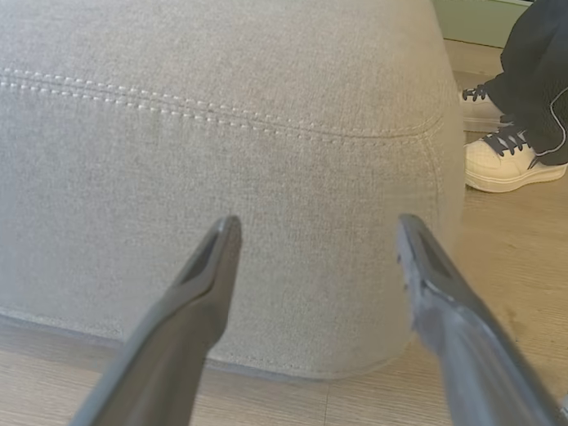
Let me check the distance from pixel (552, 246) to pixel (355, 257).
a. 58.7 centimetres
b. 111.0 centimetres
a. 58.7 centimetres
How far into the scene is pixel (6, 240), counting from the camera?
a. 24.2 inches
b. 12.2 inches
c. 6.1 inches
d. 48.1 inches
b. 12.2 inches
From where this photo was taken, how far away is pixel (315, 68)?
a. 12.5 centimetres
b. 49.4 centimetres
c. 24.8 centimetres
c. 24.8 centimetres
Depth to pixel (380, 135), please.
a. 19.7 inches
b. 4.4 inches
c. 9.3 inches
c. 9.3 inches
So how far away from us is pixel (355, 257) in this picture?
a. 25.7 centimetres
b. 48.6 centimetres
a. 25.7 centimetres
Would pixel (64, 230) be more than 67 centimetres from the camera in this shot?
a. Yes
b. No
b. No
